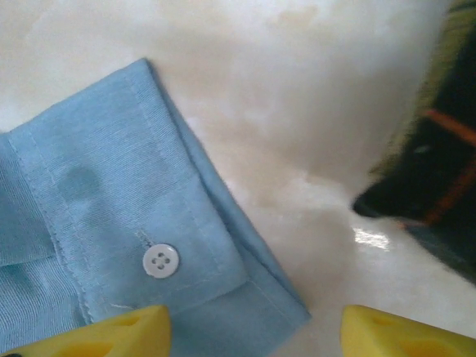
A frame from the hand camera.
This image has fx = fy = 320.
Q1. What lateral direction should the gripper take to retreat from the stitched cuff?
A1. right

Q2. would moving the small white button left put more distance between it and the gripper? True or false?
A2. True

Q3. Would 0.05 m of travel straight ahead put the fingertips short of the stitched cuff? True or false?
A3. False

